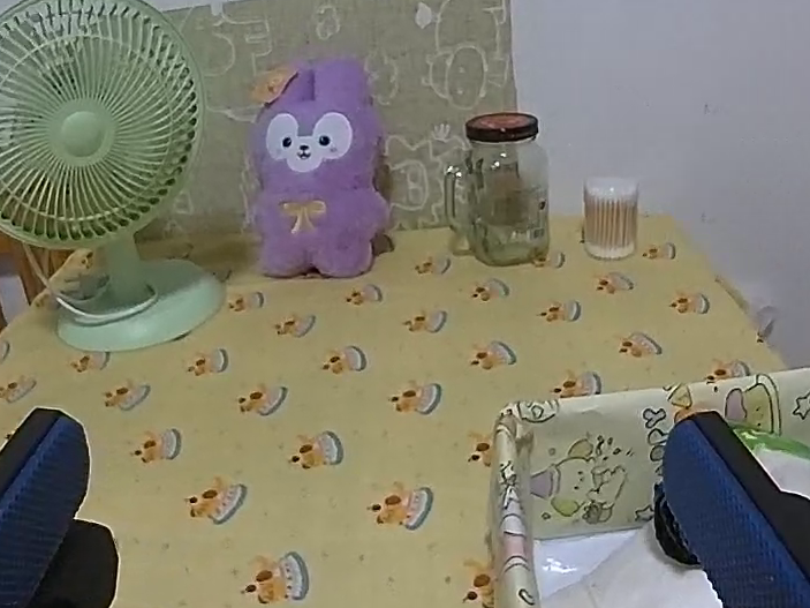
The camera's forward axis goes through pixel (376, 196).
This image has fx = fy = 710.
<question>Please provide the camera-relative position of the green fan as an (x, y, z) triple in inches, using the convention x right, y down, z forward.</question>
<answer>(-9.2, -3.7, 20.4)</answer>
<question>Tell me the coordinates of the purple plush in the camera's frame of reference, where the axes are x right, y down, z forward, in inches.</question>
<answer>(-2.2, -0.3, 28.1)</answer>
